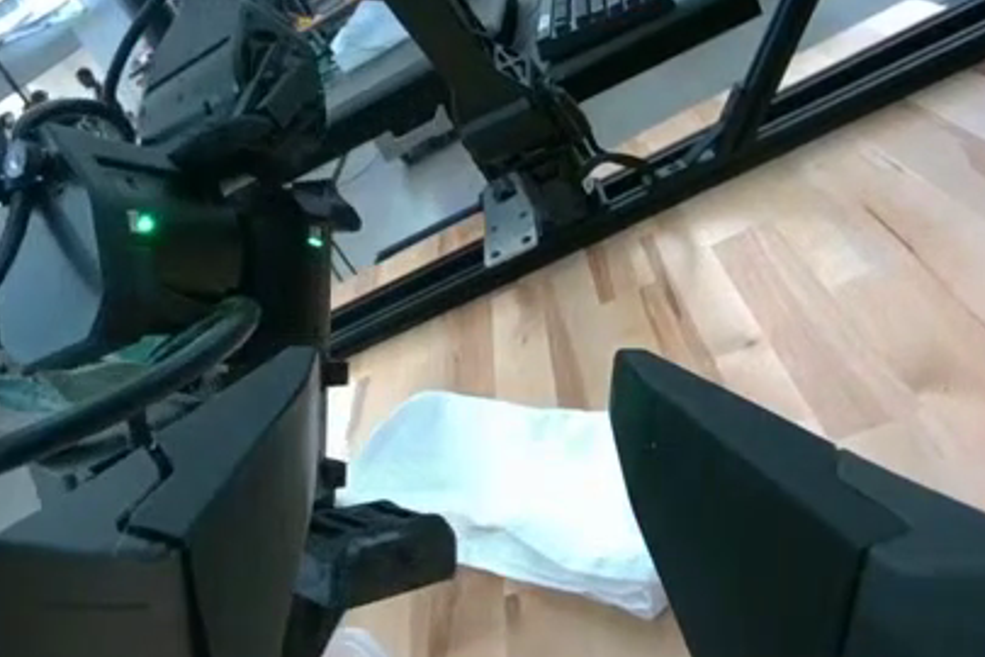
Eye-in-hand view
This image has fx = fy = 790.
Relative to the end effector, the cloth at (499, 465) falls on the right.
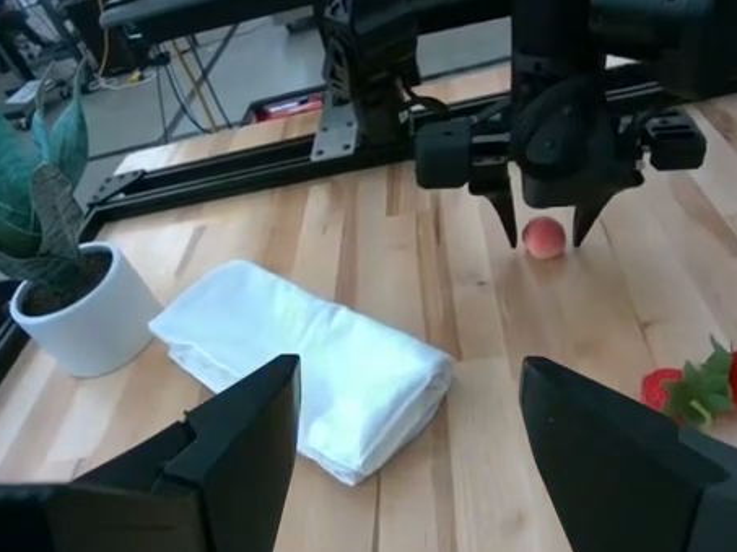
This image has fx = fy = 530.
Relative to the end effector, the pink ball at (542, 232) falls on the right.
